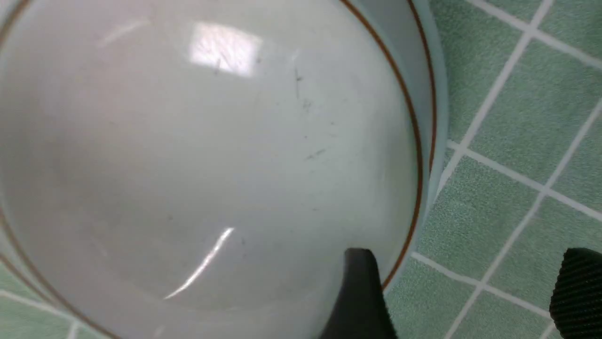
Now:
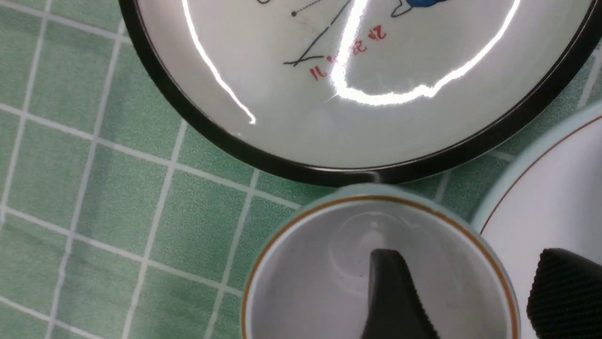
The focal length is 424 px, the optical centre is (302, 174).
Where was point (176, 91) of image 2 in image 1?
out of view
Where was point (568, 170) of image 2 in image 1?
out of view
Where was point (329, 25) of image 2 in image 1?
out of view
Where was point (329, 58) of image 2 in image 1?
out of view
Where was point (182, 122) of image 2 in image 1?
out of view
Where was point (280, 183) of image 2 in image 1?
out of view
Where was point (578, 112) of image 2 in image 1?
out of view
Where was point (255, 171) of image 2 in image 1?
out of view
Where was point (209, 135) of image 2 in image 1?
out of view
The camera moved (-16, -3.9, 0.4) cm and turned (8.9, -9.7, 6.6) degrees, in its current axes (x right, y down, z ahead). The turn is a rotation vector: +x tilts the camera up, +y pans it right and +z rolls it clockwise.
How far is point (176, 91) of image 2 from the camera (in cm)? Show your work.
Same point in image 1: out of view, so can't triangulate
Estimated depth ≈ 16.6 cm
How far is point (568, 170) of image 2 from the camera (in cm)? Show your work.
Same point in image 1: out of view, so can't triangulate
Estimated depth ≈ 15.0 cm
